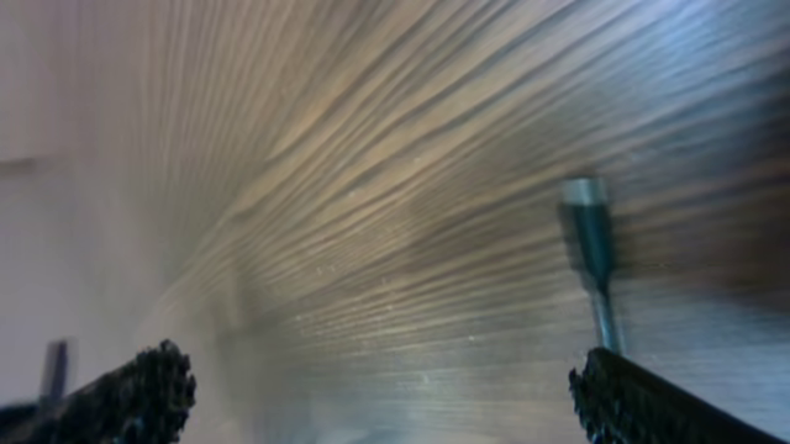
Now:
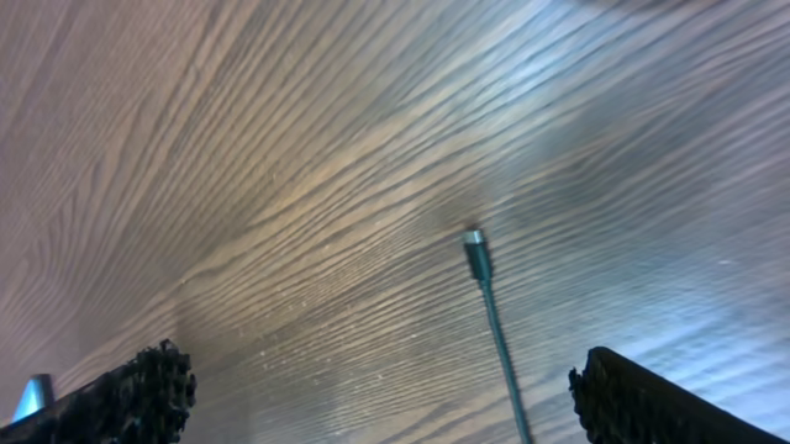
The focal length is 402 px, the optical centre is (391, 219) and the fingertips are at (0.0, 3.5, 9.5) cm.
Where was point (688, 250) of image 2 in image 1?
out of view
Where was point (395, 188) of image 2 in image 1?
[440, 101]
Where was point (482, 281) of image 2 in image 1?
[592, 277]
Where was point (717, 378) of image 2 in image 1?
out of view
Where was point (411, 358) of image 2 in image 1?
[468, 367]
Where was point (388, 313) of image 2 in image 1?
[436, 299]
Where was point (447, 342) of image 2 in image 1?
[523, 358]
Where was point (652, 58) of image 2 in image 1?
out of view
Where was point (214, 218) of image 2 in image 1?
[233, 150]
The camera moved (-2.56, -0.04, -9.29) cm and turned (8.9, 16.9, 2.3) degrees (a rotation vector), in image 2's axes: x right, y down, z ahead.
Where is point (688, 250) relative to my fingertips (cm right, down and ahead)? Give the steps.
In image 1: out of view, so can't triangulate
Estimated depth ≈ 17.6 cm
Right of the camera ≈ 13.2 cm
Down from the camera ≈ 1.4 cm
Offset = (right, down, depth) − fingertips = (13.2, 1.4, 17.6) − (0.0, 3.5, 9.5) = (13.2, -2.1, 8.1) cm
Would closing now pinch that exact spot? no
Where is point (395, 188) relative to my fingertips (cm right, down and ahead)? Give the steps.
In image 1: (440, 101)
Lens distortion: small
Corrected for the turn = (440, 101) rotated by (-8.9, -16.9, -2.3) degrees = (317, 167)
Shift in x = 317 − 395 = -78 px
Pixels from centre = 317 − 391 = -74 px
Depth = (focal length × move right − pixels from centre × move ahead) ÷ shift = (402 × (-2.56) − (-74) × (-9.29)) ÷ (-78) = (-1029.12 − 687.46) ÷ (-78) = -1716.58 ÷ (-78) = 22.0 cm
Right of the camera = (x − centre x) × depth ÷ focal length = (395 − 391) × 22.0 ÷ 402 = 0.2 cm
Down from the camera = (y − centre y) × depth ÷ focal length = (188 − 219) × 22.0 ÷ 402 = -1.7 cm
Offset = (right, down, depth) − fingertips = (0.2, -1.7, 22.0) − (0.0, 3.5, 9.5) = (0.2, -5.2, 12.5) cm
Would closing now pinch that exact spot? no
